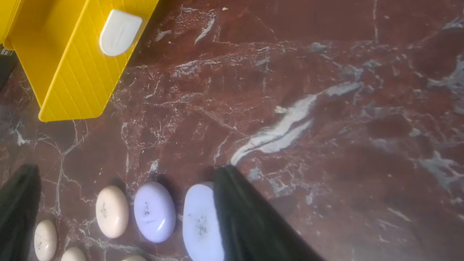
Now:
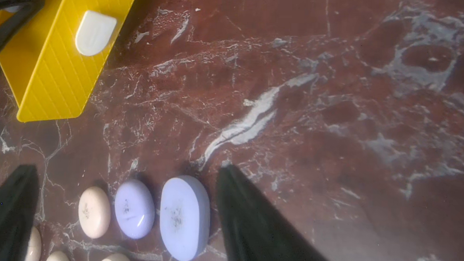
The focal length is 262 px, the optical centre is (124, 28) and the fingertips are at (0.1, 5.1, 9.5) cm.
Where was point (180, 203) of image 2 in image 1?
[205, 211]
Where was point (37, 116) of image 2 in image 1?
[58, 116]
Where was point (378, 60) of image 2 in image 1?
[436, 71]
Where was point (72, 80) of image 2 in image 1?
[94, 80]
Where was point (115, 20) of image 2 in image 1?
[140, 19]
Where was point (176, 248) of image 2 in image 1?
[200, 256]
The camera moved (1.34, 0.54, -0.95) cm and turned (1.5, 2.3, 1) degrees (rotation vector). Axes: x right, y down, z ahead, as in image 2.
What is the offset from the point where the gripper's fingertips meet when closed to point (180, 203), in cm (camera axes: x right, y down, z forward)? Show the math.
In image 1: (205, 211)
Lens distortion: small
Without the rotation = (205, 211) rotated by (-1.5, -2.3, -1) degrees = (198, 218)
Disparity in x = 198 - 180 = 18 px
Pixels from centre = 198 - 124 = 74 px
Depth = (focal length * move right - pixels from centre * move ahead) / disparity = (262 * 1.34 - 74 * (-0.95)) / 18 = (351.08 - (-70.3)) / 18 = 421.38 / 18 = 23.4 cm
Right of the camera ≈ 5.0 cm
Down from the camera ≈ 14.6 cm
From the fingertips = (right, down, depth) - fingertips = (5.0, 14.6, 23.4) - (0.1, 5.1, 9.5) = (4.9, 9.5, 13.9) cm
Between the fingers? no
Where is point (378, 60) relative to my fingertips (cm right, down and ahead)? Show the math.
In image 1: (436, 71)
Lens distortion: small
Without the rotation = (436, 71) rotated by (-1.5, -2.3, -1) degrees = (414, 71)
Disparity in x = 414 - 378 = 36 px
Pixels from centre = 414 - 124 = 290 px
Depth = (focal length * move right - pixels from centre * move ahead) / disparity = (262 * 1.34 - 290 * (-0.95)) / 36 = (351.08 - (-275.5)) / 36 = 626.58 / 36 = 17.4 cm
Right of the camera ≈ 17.0 cm
Down from the camera ≈ 2.0 cm
From the fingertips = (right, down, depth) - fingertips = (17.0, 2.0, 17.4) - (0.1, 5.1, 9.5) = (16.9, -3.1, 7.9) cm
Between the fingers? no
